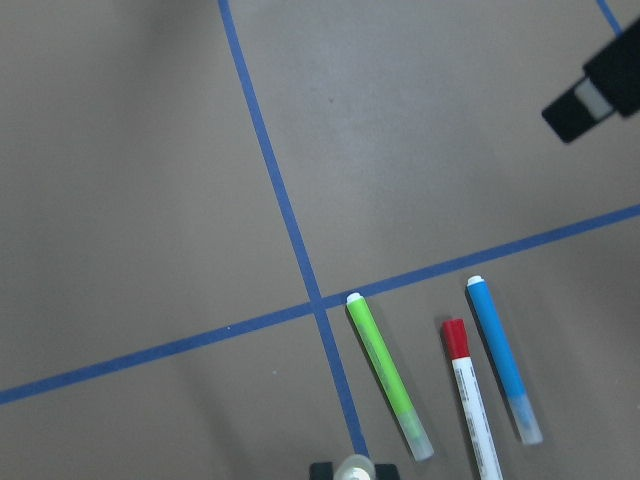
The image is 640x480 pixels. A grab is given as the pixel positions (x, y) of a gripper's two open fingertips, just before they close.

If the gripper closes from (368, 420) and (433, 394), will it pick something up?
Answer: Yes

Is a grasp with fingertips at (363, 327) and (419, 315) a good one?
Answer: No

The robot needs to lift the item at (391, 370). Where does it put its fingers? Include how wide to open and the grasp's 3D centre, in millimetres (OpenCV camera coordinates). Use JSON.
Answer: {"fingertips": [[365, 382], [406, 363]], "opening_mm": 37, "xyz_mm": [52, 104, 371]}

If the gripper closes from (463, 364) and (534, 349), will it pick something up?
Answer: No

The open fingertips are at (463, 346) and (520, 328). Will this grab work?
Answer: No

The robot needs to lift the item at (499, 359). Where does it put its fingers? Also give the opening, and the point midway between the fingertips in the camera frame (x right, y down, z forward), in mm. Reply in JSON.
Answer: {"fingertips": [[478, 362], [519, 351]], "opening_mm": 36, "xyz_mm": [146, 94, 378]}

